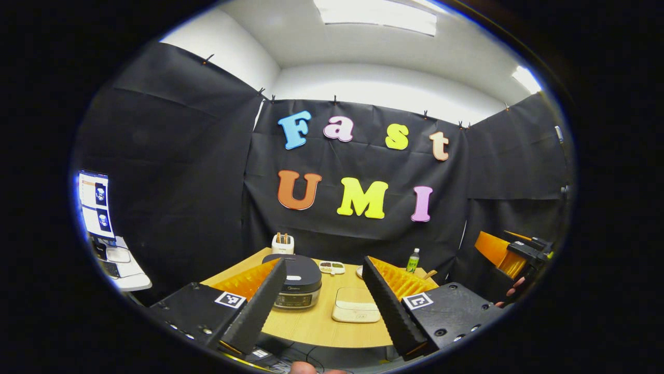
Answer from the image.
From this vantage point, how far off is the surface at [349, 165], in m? 1.169
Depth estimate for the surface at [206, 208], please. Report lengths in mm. 848
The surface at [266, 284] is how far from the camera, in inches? 3.5
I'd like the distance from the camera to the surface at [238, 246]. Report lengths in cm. 107.1
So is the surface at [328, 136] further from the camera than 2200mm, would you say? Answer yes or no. No
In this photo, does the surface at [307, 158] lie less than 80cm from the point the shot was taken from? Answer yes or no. No
